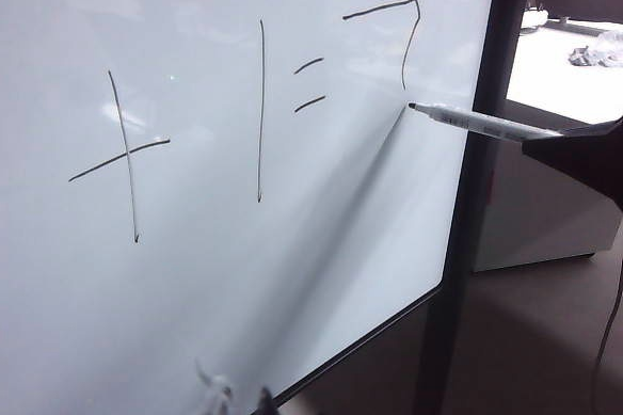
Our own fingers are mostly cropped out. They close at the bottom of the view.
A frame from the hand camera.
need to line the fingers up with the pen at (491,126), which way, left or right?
right

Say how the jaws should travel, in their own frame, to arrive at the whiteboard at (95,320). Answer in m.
You'd move 0.118 m to the left, 0.132 m down and 0.173 m forward.

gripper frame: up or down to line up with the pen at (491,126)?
For pointing at the pen at (491,126), the required vertical shift in gripper coordinates is down.

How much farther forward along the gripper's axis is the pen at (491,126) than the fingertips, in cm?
Roughly 30.5 cm ahead of the tips.

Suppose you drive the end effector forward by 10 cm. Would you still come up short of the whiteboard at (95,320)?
Yes.

